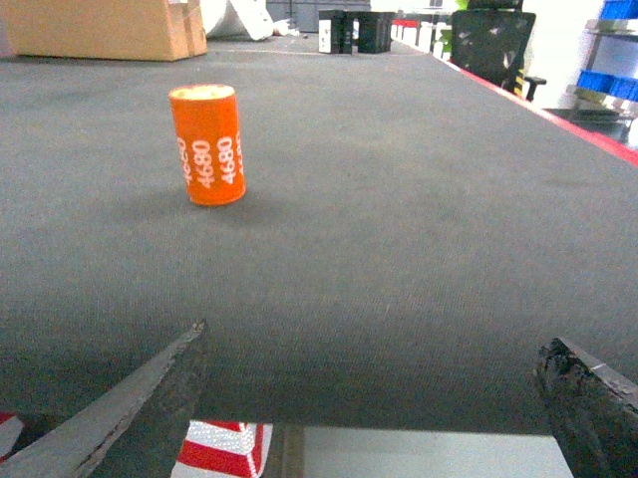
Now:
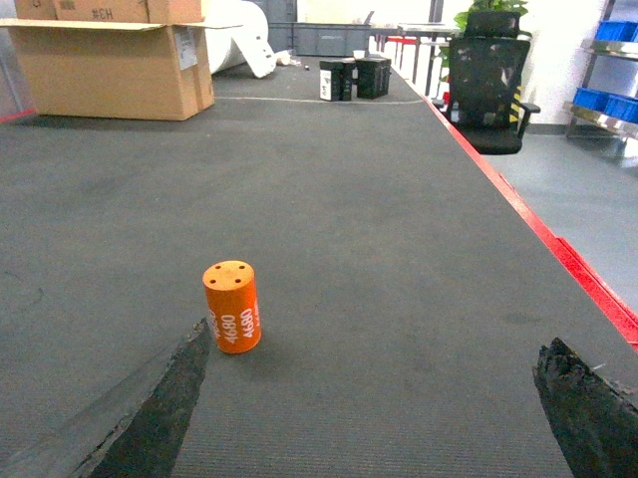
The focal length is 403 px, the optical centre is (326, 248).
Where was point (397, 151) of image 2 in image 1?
[402, 81]
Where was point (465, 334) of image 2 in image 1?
[497, 193]
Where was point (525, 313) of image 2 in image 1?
[568, 180]
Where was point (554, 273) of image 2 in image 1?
[595, 155]
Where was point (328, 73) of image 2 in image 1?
[328, 22]
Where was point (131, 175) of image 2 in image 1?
[109, 91]
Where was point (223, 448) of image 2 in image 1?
[188, 280]
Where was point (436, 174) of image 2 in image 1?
[446, 95]
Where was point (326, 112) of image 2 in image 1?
[326, 59]
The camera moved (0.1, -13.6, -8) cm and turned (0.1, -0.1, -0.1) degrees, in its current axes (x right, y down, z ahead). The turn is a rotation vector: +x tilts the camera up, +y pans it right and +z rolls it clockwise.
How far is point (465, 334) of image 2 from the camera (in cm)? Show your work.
Same point in image 1: (497, 193)
Lens distortion: small
Without the rotation = (497, 193) rotated by (-0.1, 0.1, 0.1) degrees = (498, 194)
Shift in y = 194 − 334 = -140 px
Pixels from centre = 194 − 248 = -54 px
Depth = (focal length × move down − pixels from centre × move ahead) / shift = (403 × (-13.6) − (-54) × (-8)) / (-140) = (-5480.8 − 432) / (-140) = -5912.8 / (-140) = 42.2 cm
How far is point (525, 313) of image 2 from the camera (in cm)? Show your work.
Same point in image 1: (568, 180)
Lens distortion: small
Without the rotation = (568, 180) rotated by (-0.1, 0.1, 0.1) degrees = (569, 181)
Shift in y = 181 − 313 = -132 px
Pixels from centre = 181 − 248 = -67 px
Depth = (focal length × move down − pixels from centre × move ahead) / shift = (403 × (-13.6) − (-67) × (-8)) / (-132) = (-5480.8 − 536) / (-132) = -6016.8 / (-132) = 45.6 cm
